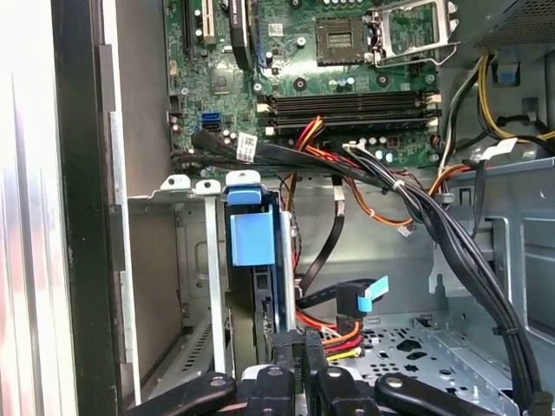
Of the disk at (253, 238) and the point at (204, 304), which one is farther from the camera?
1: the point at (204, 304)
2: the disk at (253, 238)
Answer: 1: the point at (204, 304)
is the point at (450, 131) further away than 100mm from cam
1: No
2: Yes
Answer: 2: Yes
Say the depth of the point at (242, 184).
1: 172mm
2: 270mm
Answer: 1: 172mm
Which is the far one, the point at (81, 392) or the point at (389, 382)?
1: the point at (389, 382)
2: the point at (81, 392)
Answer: 2: the point at (81, 392)
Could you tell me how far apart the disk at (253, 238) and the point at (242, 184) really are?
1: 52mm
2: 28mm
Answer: 2: 28mm
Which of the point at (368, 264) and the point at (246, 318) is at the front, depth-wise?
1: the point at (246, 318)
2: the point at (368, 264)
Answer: 1: the point at (246, 318)
